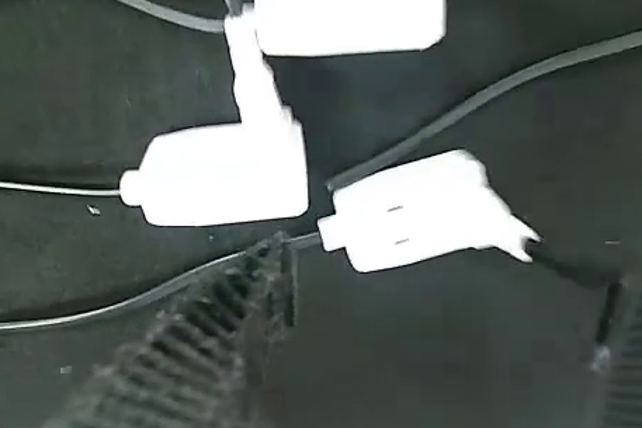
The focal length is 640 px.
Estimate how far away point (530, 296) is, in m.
0.247
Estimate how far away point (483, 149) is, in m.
0.223
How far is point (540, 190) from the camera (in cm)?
23.1
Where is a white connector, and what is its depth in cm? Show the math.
Pixel: (416, 211)
Edge pixels: (331, 216), (505, 204)
Span in the image = √((505 - 331)² + (216 - 204)²) = 174 px
Physical span ≈ 5.9 cm
Depth = focal length · physical span / span in the image = 640 · 5.9 / 174 = 21.7 cm
